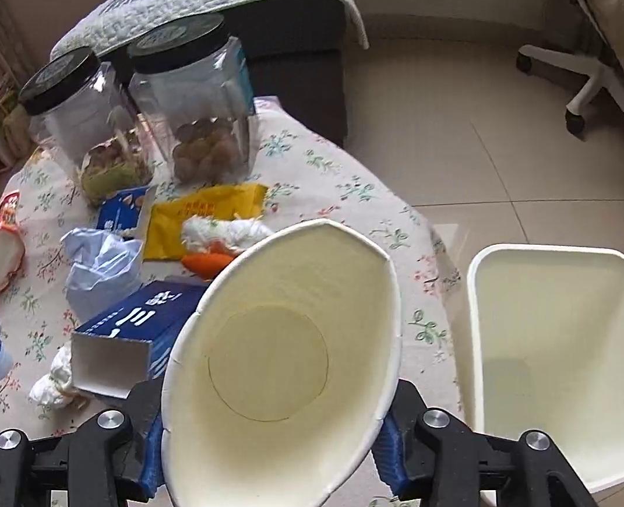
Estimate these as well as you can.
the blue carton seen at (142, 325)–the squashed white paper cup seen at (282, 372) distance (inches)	4.7
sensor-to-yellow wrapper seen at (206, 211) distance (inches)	12.5
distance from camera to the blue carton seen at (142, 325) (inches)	7.3
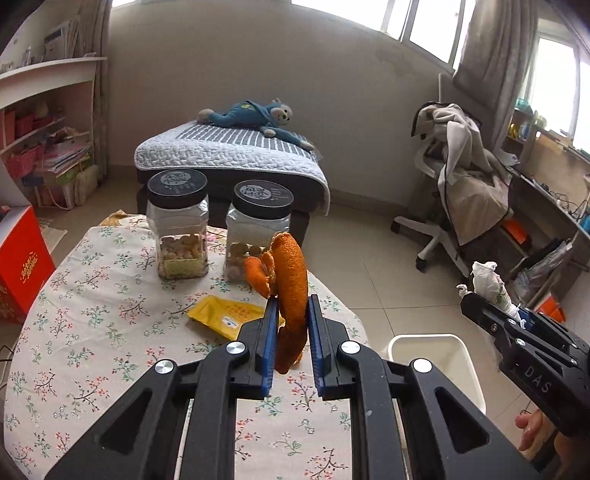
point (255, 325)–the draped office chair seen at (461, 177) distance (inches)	39.7
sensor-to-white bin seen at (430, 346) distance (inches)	15.2
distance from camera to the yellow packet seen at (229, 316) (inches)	12.2
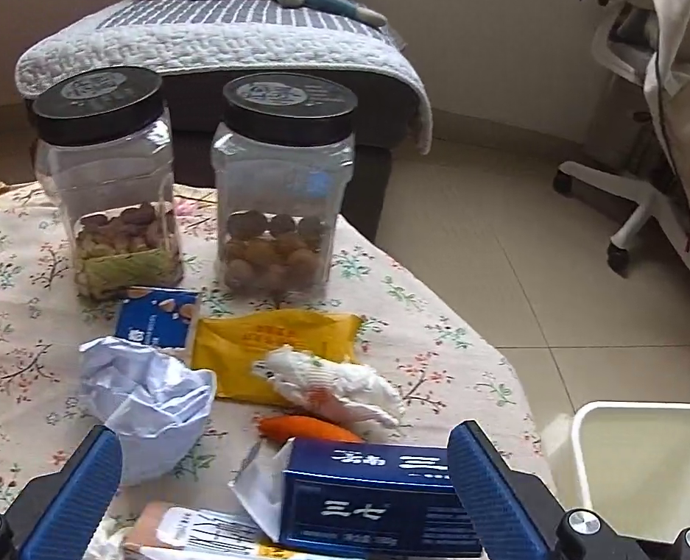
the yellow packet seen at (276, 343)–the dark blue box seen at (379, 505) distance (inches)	5.6
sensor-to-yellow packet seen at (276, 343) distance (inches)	12.1
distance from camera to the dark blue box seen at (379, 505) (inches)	7.8
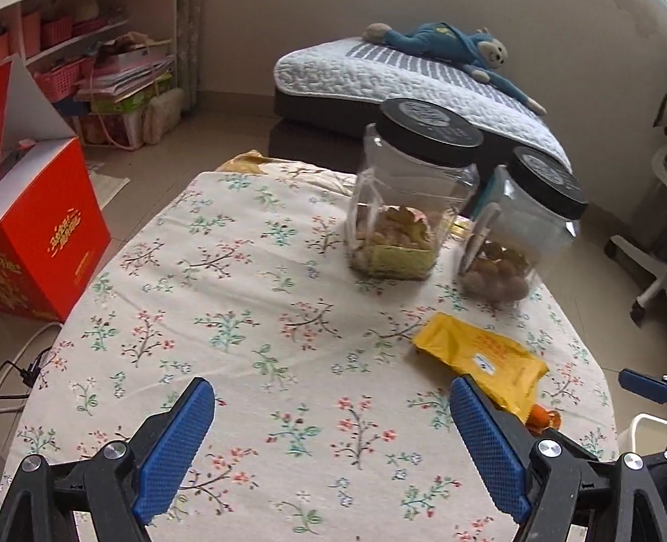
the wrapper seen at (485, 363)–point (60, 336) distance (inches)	15.8
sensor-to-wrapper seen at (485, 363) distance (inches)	10.3
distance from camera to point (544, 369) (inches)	10.3
